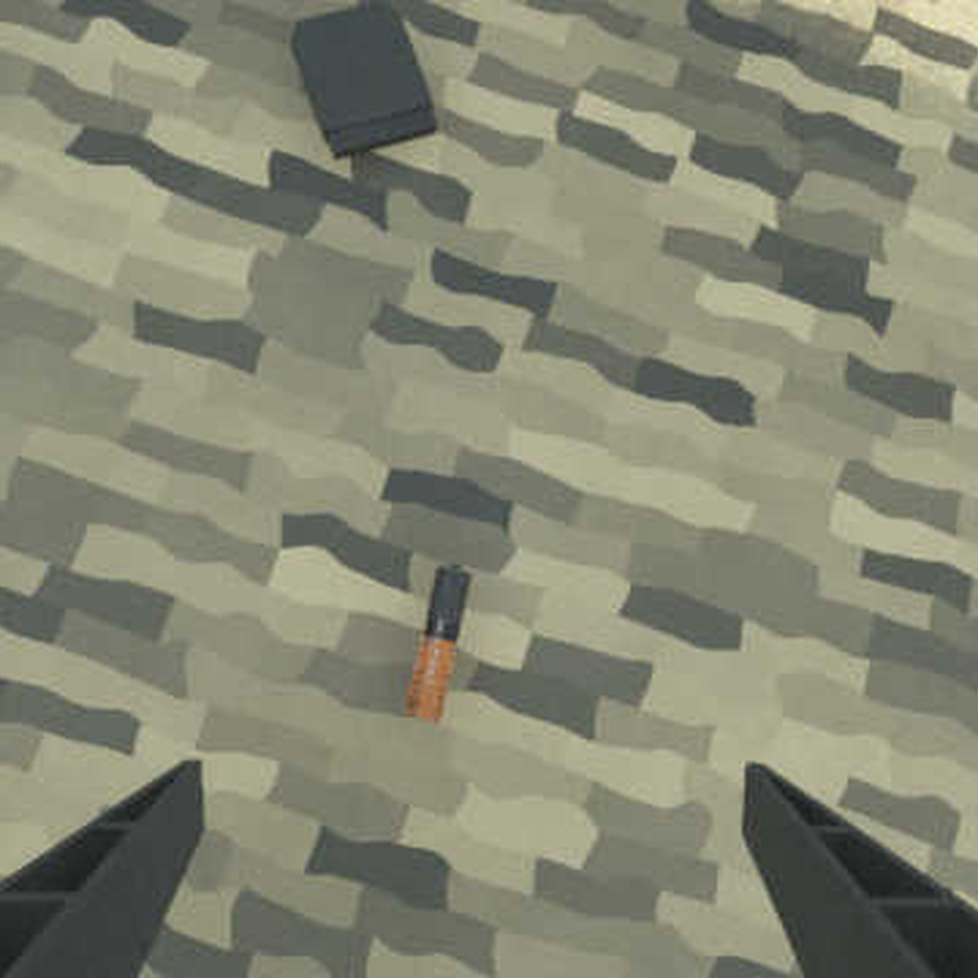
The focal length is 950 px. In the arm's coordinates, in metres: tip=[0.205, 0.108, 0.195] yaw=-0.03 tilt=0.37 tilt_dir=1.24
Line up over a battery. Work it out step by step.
Battery: at (438, 642)
Where the gripper would land: (429, 745)
Offset right in the image ~ 0.002 m
Offset up in the image ~ 0.030 m
Image right, in the arm's axes = (cos(yaw), sin(yaw)) = (cos(-0.03), sin(-0.03)) = (1.000, -0.030)
Image up, in the arm's axes = (-sin(yaw), cos(yaw)) = (0.030, 1.000)
Move = offset right * image right + offset up * image up = 0.002 * (1.000, -0.030) + 0.030 * (0.030, 1.000) = (0.003, 0.030) m
Goal = tip + move = (0.205, 0.108) + (0.003, 0.030) = (0.208, 0.138) m
Length of the move = sqrt(0.003**2 + 0.030**2) = 0.030 m
Lined up to begin with (within 0.02 m)? 0.030 >= 0.02, so no
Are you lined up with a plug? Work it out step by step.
Plug: at (362, 80)
Where the gripper would land: (429, 745)
Offset right in the image ~ -0.025 m
Offset up in the image ~ 0.207 m
Image right, in the arm's axes = (cos(yaw), sin(yaw)) = (cos(-0.03), sin(-0.03)) = (1.000, -0.030)
Image up, in the arm's axes = (-sin(yaw), cos(yaw)) = (0.030, 1.000)
Move = offset right * image right + offset up * image up = -0.025 * (1.000, -0.030) + 0.207 * (0.030, 1.000) = (-0.019, 0.208) m
Goal = tip + move = (0.205, 0.108) + (-0.019, 0.208) = (0.186, 0.316) m
Length of the move = sqrt((-0.019)**2 + 0.208**2) = 0.209 m
Lined up (within 0.02 m)? 0.209 >= 0.02, so no
